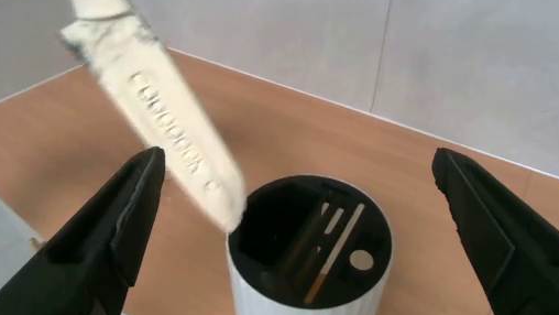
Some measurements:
- Depth to the spot at 225,100, please. I need it in meters. Leave out the unit.
= 0.865
- Measure how far the spot at 208,188 and the blade at pixel 173,133 are from each other. I need it in meters. Leave out the unit.
= 0.044
- Estimate how far from the lens the blade at pixel 173,133 is. I need it in meters. Leave out the unit.
= 0.234
- For the spot at 483,125 and the spot at 105,144, whose distance to the camera is larger?
= spot at 105,144
- Of the spot at 208,188 and the spot at 47,0, which one is farther from the camera?
= spot at 47,0
- Depth reading at the spot at 113,26 (meters)? Leave out the unit.
= 0.212
- Q: distance between the spot at 225,100 and the spot at 105,144 (meters)? Leave out the unit.
= 0.285
- Would you say the spot at 329,262 sits under 0.4 m away from the camera? Answer yes or no.
= Yes.
